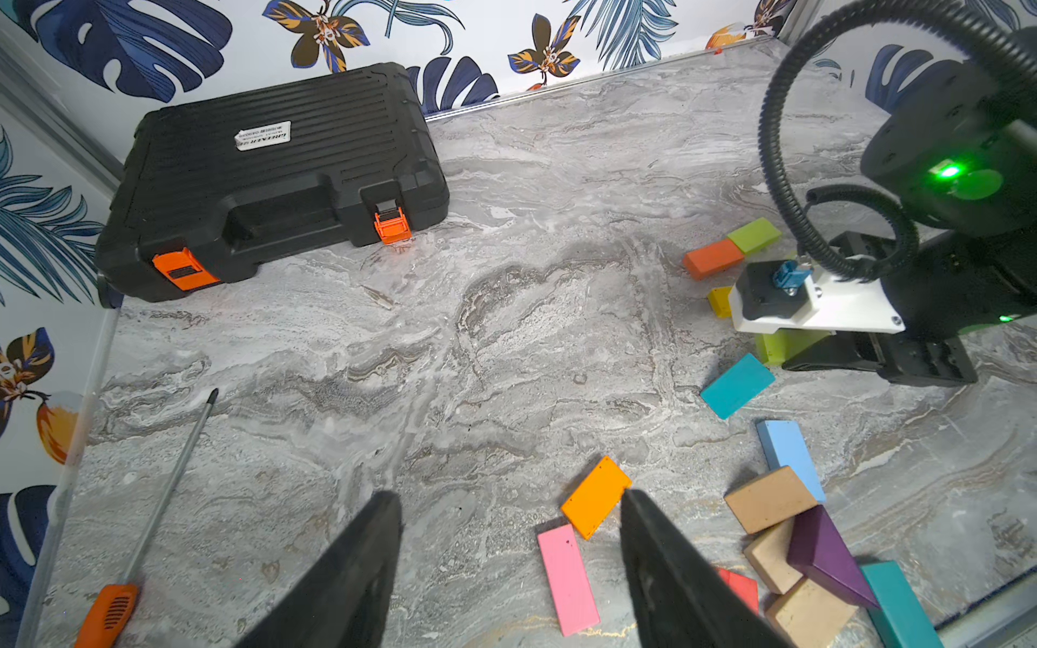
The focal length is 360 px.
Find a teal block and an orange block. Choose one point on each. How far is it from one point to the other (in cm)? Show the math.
Teal block: at (902, 622), depth ≈ 24.9 cm
Orange block: at (596, 498), depth ≈ 29.7 cm
Difference in the image plane ≈ 20.6 cm
Depth difference = 29.7 - 24.9 = 4.8 cm
Distance = sqrt(difference in the image plane^2 + depth difference^2) = sqrt(20.6^2 + 4.8^2) = 21.2 cm
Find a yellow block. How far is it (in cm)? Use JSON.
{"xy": [718, 295], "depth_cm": 39.2}
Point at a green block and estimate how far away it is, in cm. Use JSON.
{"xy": [758, 235], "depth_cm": 43.0}
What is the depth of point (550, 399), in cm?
35.4
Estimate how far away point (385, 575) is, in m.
0.086
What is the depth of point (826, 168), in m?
0.503
